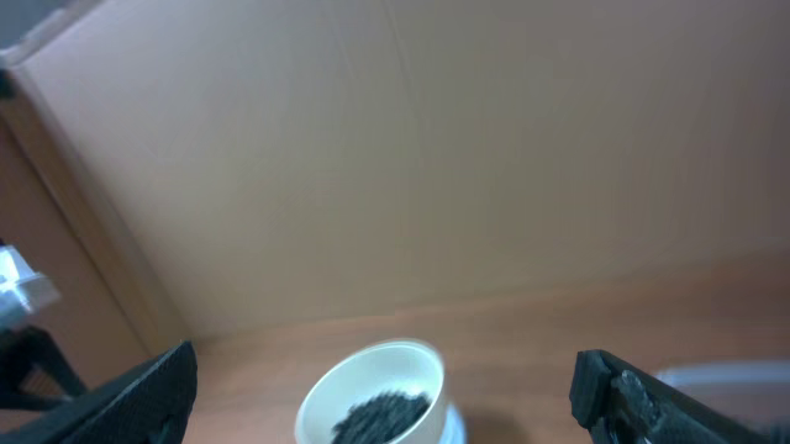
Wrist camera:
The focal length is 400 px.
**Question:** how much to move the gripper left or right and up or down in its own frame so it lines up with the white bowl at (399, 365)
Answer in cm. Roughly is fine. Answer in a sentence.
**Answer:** The alignment correction needed for the white bowl at (399, 365) in gripper coordinates is 1 centimetre to the right and 30 centimetres down.

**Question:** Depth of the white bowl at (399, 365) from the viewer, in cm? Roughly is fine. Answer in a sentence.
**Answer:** The camera sees the white bowl at a depth of 49 centimetres.

